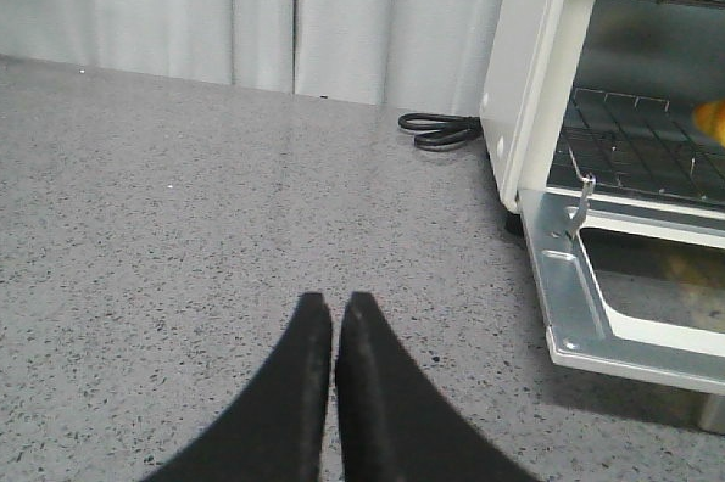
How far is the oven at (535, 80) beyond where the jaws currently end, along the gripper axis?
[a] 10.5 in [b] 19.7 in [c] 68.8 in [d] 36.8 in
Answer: a
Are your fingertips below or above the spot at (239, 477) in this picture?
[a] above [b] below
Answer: a
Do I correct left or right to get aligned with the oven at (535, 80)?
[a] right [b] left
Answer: a
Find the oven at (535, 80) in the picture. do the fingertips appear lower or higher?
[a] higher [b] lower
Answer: b
